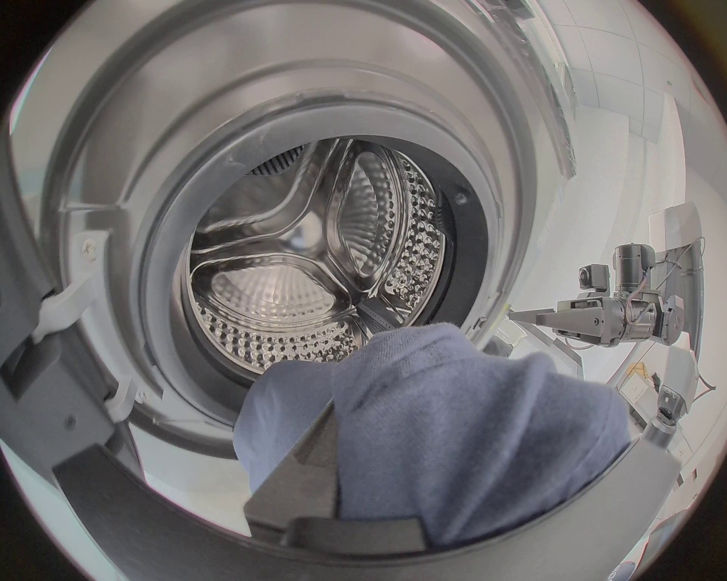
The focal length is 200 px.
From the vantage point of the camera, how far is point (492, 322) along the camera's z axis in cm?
27.6

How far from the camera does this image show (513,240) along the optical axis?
19.7 centimetres

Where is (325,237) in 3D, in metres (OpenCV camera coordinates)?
(-0.077, -0.106, 0.392)

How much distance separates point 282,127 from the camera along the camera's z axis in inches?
2.40

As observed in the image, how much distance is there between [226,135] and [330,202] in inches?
12.82

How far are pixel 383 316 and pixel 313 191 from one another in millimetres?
298

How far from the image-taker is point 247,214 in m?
0.308

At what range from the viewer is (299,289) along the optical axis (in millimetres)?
441

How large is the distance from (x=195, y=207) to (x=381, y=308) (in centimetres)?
44.1

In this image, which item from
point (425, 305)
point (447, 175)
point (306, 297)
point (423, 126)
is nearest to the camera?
point (423, 126)

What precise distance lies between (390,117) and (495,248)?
0.531ft

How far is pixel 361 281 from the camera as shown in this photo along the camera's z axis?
20.15 inches

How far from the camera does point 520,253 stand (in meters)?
0.214

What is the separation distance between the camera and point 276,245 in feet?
1.173

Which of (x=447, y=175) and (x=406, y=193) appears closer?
(x=447, y=175)

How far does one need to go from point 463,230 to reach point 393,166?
28.2 cm

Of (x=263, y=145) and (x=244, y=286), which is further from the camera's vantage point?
(x=244, y=286)

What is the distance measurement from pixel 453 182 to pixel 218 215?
366 mm

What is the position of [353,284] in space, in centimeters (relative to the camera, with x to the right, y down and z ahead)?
(-2.3, -1.3, 50.1)

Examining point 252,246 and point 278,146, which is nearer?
point 278,146

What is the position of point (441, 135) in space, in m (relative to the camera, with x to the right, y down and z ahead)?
(0.045, -0.089, 0.090)

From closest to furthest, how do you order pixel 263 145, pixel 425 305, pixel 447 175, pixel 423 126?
1. pixel 263 145
2. pixel 423 126
3. pixel 447 175
4. pixel 425 305

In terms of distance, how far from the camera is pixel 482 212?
0.141 meters
